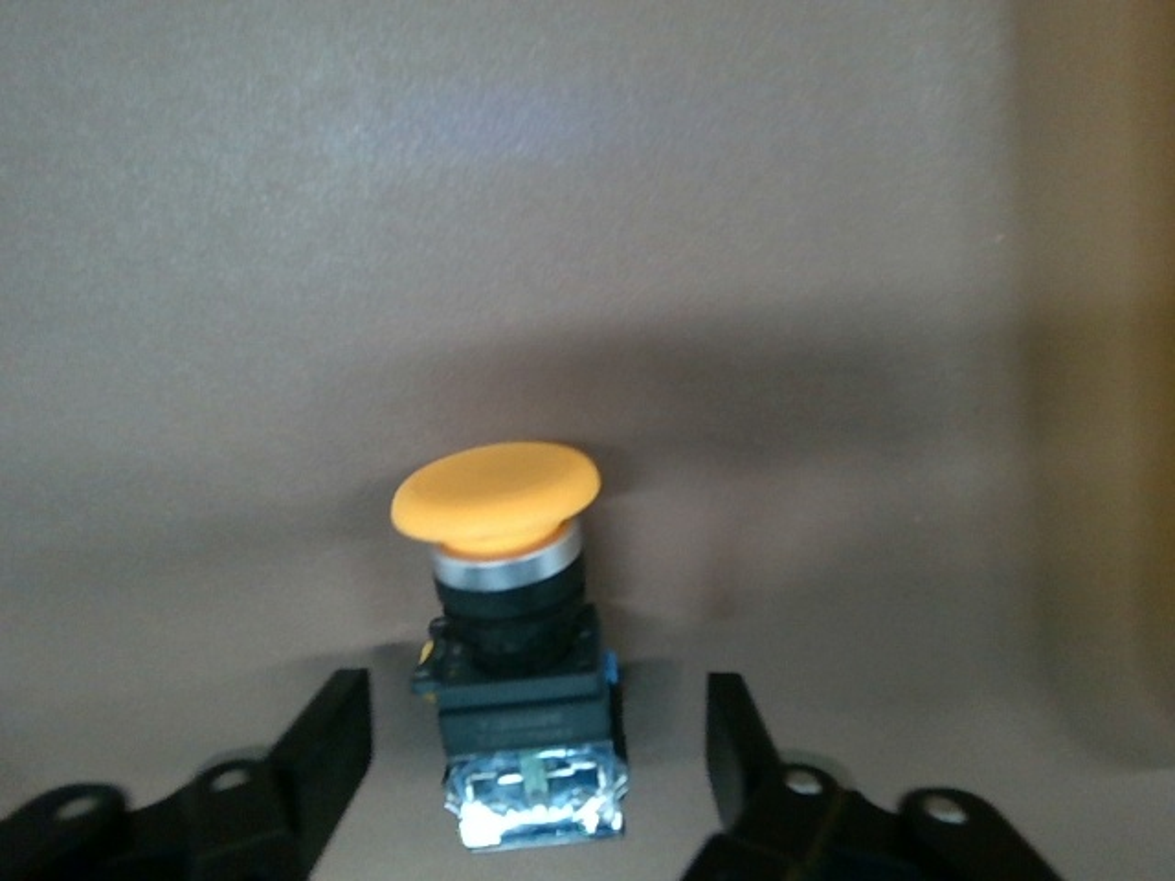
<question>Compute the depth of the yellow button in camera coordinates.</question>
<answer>13.3 cm</answer>
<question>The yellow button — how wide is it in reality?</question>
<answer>3.8 cm</answer>
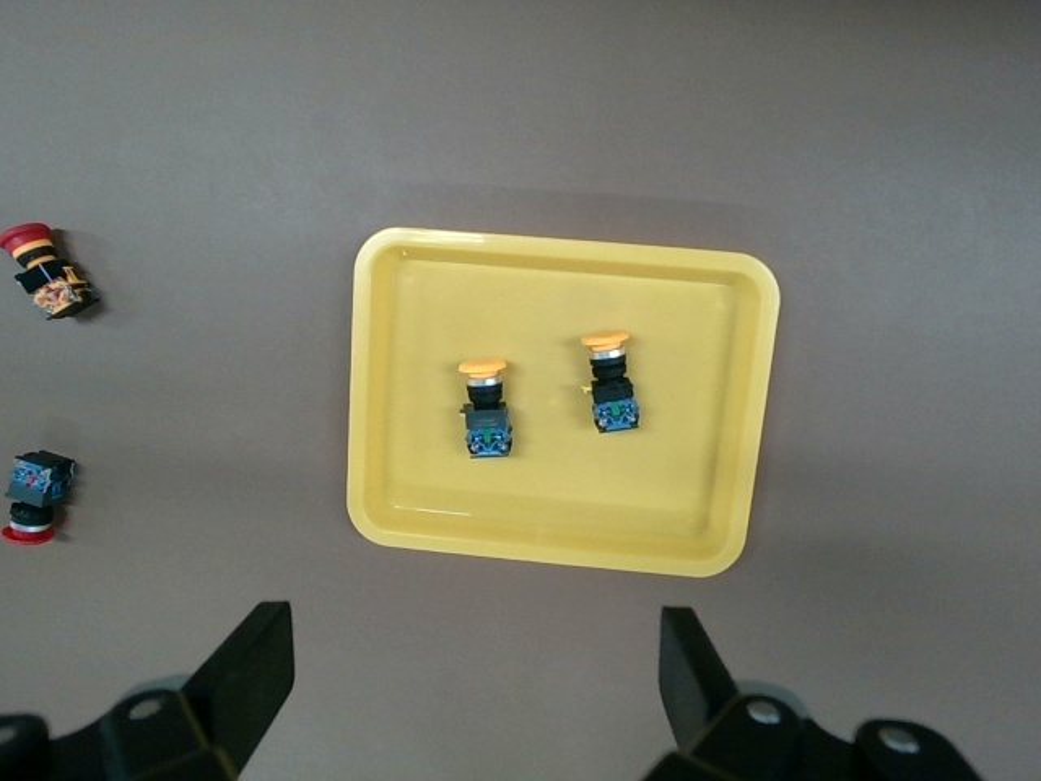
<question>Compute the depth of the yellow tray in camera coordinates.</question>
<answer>54.4 cm</answer>
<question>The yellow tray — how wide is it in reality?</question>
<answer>33.1 cm</answer>
